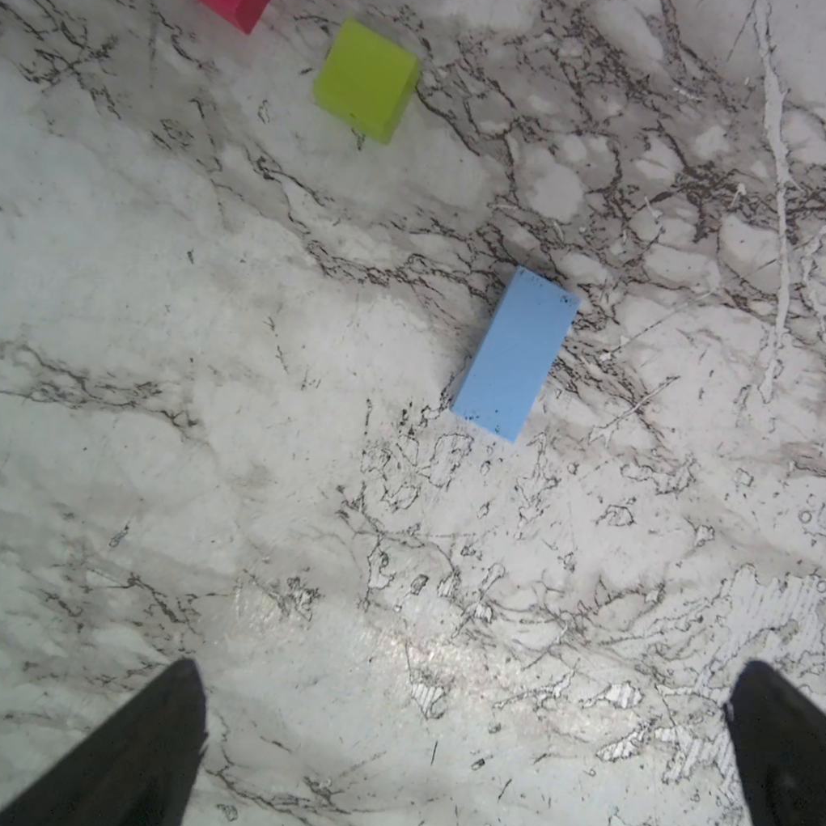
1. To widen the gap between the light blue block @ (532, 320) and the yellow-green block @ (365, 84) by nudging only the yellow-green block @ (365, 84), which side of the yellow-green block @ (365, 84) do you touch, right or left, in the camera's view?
Right
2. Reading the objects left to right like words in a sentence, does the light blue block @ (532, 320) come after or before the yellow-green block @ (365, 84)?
After
